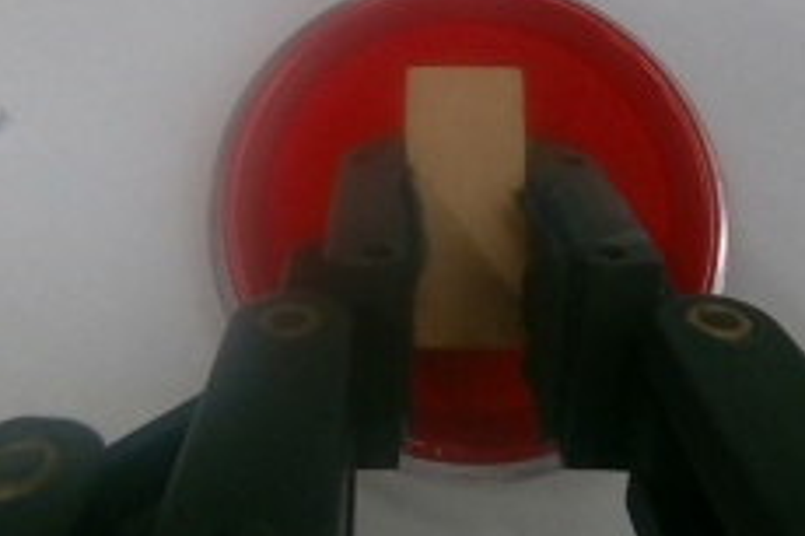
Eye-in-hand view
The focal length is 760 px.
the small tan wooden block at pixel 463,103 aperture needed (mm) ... 11
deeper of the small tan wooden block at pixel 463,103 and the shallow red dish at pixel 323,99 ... shallow red dish
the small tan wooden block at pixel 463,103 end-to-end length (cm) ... 3.4
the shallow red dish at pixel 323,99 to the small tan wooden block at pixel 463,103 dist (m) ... 0.035
